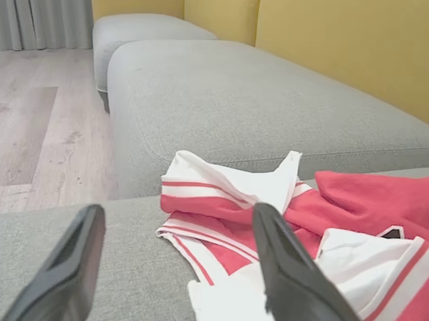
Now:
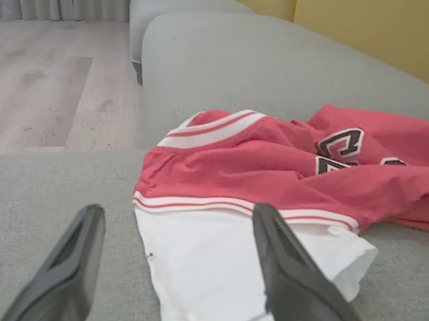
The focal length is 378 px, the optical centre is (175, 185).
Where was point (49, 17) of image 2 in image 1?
[10, 47]
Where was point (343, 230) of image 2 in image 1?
hidden
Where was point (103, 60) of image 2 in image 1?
[68, 90]
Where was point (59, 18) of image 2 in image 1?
[20, 47]
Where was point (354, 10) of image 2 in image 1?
[314, 33]
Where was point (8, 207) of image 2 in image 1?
out of view
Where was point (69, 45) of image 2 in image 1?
[32, 76]
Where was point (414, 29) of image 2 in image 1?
[374, 52]
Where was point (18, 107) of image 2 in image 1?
out of view
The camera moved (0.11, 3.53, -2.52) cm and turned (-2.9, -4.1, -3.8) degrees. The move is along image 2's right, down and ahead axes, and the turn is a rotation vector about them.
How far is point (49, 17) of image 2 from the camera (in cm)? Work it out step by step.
In image 1: (10, 47)
Lens distortion: small
With the camera's turn undone = (10, 47) rotated by (2.9, 4.1, 3.8) degrees = (48, 19)
Parallax in y = 19 − 17 = 2 px, too small to triangulate
Estimated depth ≈ 328.0 cm
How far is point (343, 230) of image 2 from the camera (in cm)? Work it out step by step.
In image 1: hidden, so can't triangulate
Estimated depth ≈ 23.5 cm
